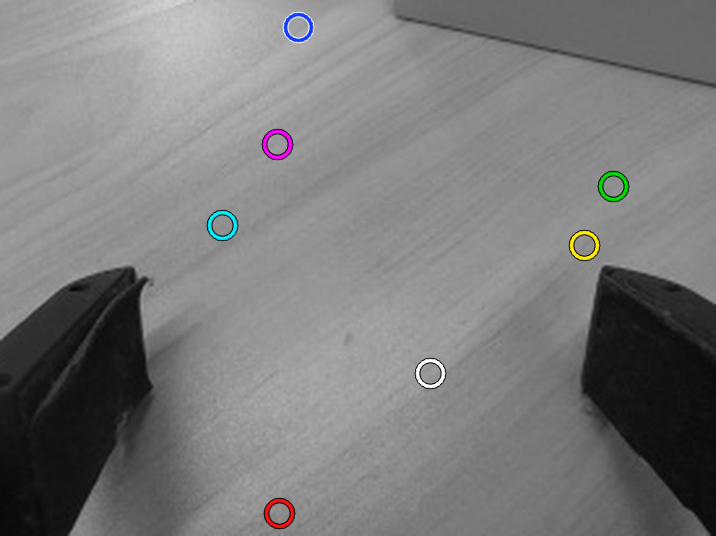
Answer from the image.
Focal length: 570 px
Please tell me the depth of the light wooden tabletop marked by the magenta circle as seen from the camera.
5.1 in

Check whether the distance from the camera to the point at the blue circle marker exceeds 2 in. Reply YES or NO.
YES

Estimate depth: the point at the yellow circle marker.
4.8 in

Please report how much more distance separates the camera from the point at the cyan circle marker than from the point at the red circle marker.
1.0 in

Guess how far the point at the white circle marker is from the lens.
4.2 in

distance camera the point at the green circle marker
5.1 in

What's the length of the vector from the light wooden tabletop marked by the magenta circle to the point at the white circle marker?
2.4 in

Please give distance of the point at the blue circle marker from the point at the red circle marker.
4.7 in

